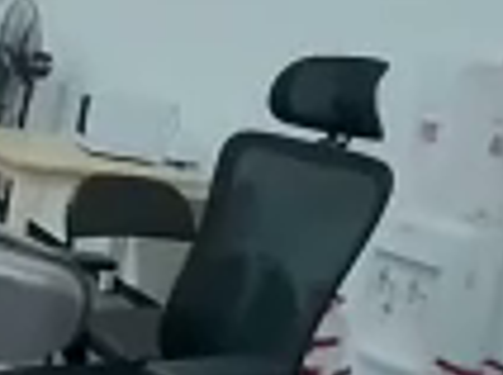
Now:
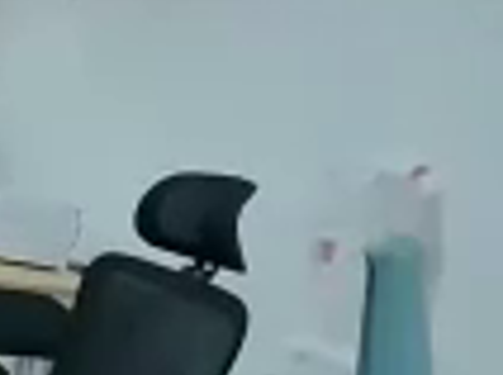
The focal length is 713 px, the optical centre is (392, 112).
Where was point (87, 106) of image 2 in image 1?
[172, 12]
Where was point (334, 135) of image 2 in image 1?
[428, 26]
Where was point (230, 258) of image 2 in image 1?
[365, 129]
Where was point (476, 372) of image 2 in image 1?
out of view
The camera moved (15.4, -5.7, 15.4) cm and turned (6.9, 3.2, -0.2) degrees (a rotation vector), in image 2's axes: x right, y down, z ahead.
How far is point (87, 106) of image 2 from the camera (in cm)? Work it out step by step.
In image 1: (172, 12)
Lens distortion: too large to triangulate
Depth by eye ~ 304.6 cm
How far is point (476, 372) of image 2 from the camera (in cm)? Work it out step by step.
In image 1: out of view, so can't triangulate
Depth by eye ~ 166.6 cm
